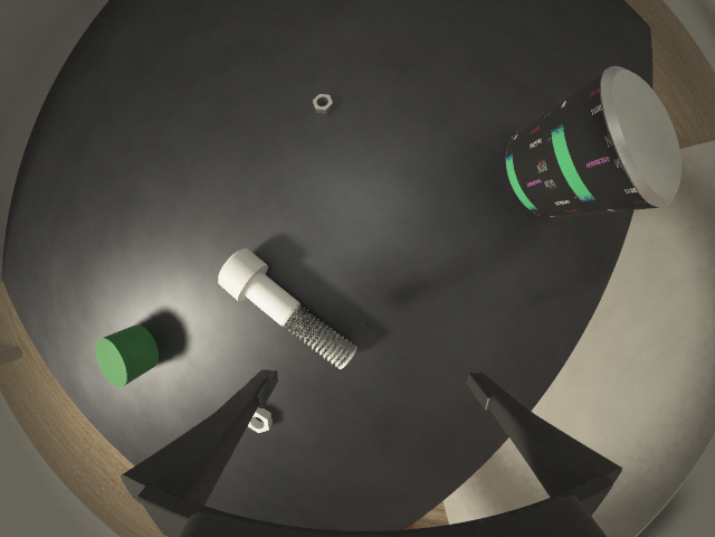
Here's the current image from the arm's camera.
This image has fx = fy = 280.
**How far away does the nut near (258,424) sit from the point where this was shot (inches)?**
About 7.7 inches.

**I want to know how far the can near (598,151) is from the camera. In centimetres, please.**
About 8.4 centimetres.

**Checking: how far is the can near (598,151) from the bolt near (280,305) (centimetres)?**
About 19.1 centimetres.

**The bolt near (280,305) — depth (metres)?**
About 0.166 metres.

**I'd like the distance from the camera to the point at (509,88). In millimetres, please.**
About 170 millimetres.

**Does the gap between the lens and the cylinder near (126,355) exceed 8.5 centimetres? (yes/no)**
Yes.

